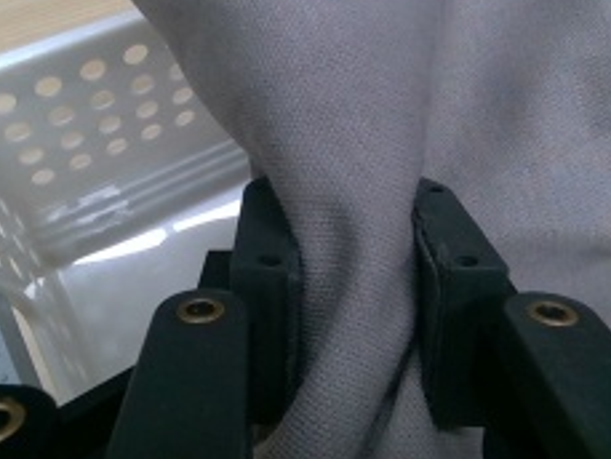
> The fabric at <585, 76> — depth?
Around 11.1 cm
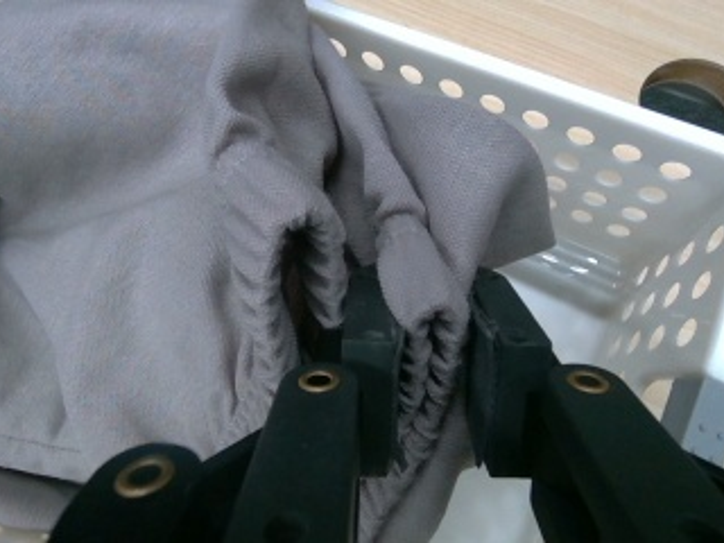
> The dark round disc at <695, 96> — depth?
Around 22.9 cm
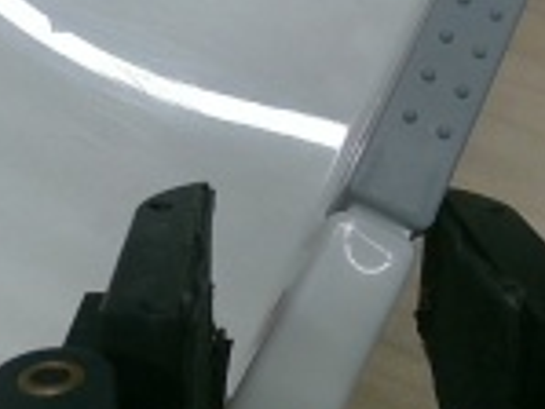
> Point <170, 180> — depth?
Around 18.0 cm
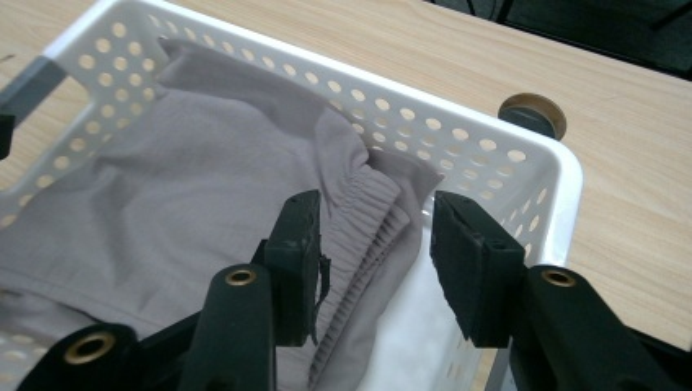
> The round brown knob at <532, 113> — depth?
Around 27.3 cm
